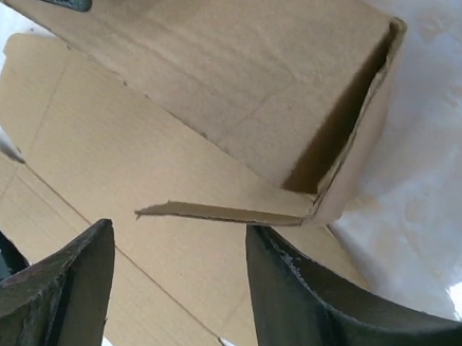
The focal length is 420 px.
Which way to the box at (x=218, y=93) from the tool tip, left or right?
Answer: right
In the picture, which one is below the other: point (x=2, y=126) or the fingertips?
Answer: the fingertips
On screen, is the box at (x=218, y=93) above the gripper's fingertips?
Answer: yes
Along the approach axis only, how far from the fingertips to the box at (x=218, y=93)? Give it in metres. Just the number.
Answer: 0.009
